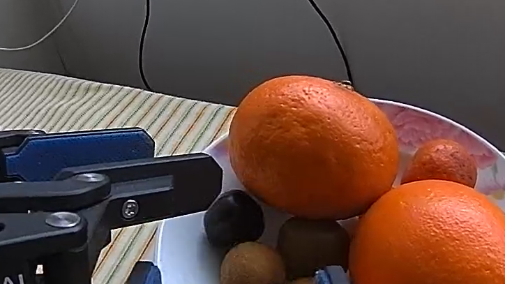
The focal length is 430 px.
Question: Suppose wrapping paper unrolled sideways across the frame reached the big orange near (313, 149) first and the small dark fruit near (236, 218) second. Which edge, right or left, did it start at? Return JSON.
Answer: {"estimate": "right"}

Question: Reading this photo right to left, which comes first, the big orange near (313, 149) or the small dark fruit near (236, 218)? Return JSON.
Answer: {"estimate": "the big orange"}

